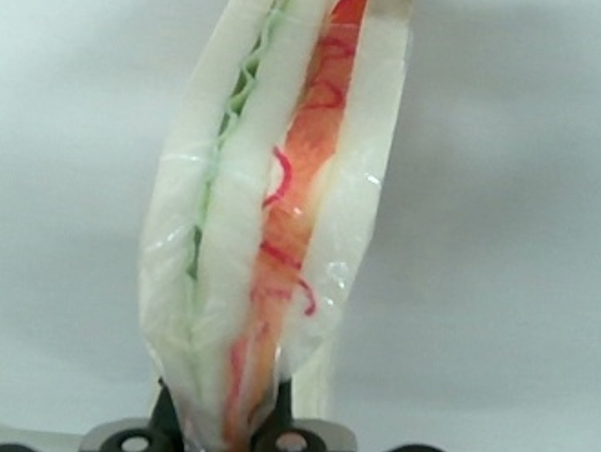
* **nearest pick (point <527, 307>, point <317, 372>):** Point <317, 372>
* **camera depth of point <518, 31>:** 21.7 centimetres
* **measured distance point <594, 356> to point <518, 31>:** 13.1 centimetres
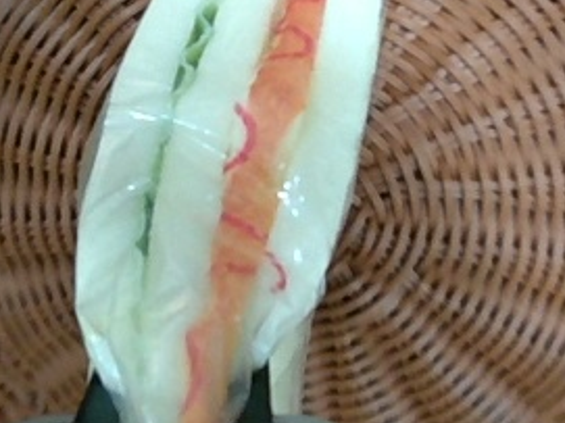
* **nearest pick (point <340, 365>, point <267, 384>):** Point <267, 384>
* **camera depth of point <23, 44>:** 23.4 centimetres
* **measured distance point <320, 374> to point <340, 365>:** 0.7 centimetres
